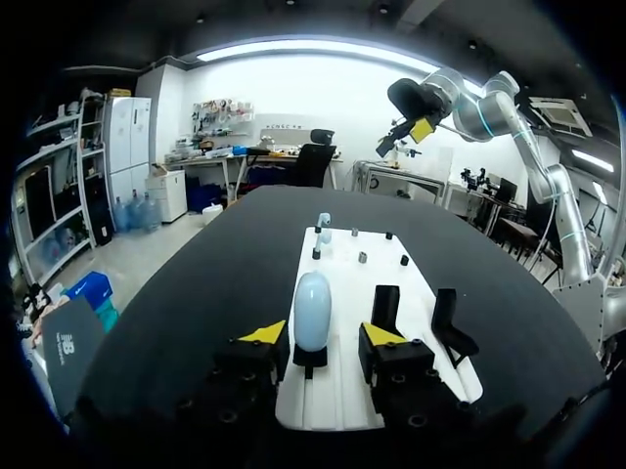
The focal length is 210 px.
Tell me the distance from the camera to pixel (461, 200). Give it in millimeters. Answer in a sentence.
The camera is 2974 millimetres from pixel (461, 200).
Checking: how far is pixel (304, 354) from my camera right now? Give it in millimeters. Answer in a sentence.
It's about 114 millimetres away.
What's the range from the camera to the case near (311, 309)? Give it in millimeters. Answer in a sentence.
It's roughly 114 millimetres from the lens.
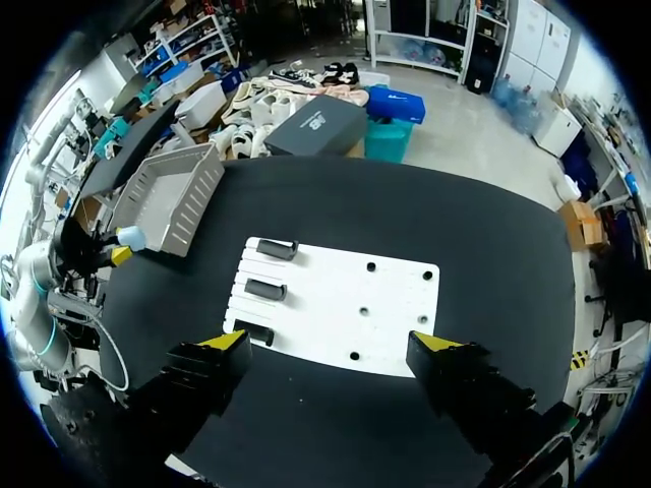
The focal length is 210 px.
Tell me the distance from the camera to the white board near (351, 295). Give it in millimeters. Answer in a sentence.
The camera is 282 millimetres from the white board near (351, 295).
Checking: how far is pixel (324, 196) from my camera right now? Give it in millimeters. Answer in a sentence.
It's about 352 millimetres away.
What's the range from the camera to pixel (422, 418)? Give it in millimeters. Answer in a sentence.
It's roughly 214 millimetres from the lens.
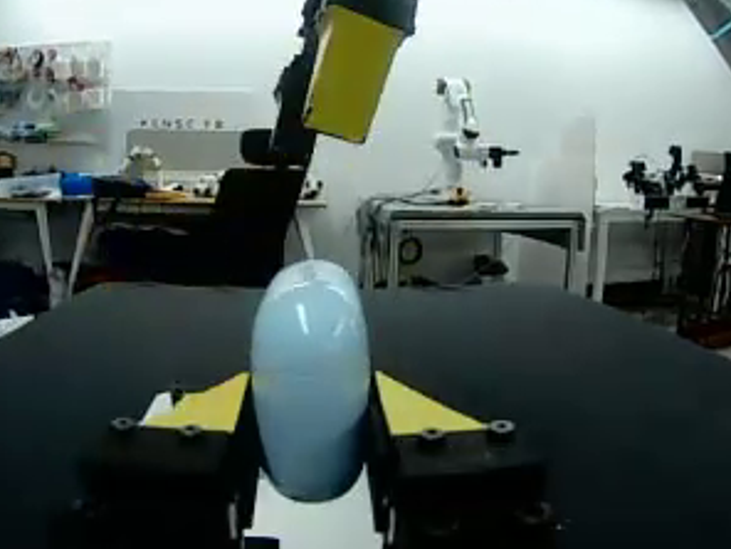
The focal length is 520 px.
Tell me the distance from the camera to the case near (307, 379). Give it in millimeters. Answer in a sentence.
The camera is 94 millimetres from the case near (307, 379).
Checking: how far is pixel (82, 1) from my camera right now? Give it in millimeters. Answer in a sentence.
It's about 2661 millimetres away.
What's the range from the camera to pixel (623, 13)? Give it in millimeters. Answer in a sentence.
It's roughly 3101 millimetres from the lens.
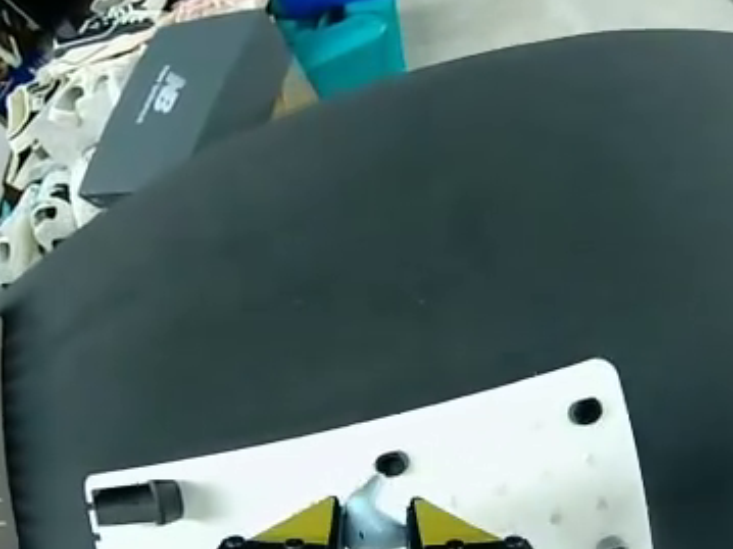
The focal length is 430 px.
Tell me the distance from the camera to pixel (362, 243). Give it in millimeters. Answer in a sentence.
The camera is 211 millimetres from pixel (362, 243).
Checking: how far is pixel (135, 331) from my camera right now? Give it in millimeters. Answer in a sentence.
It's about 237 millimetres away.
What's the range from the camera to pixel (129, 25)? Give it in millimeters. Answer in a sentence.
It's roughly 734 millimetres from the lens.
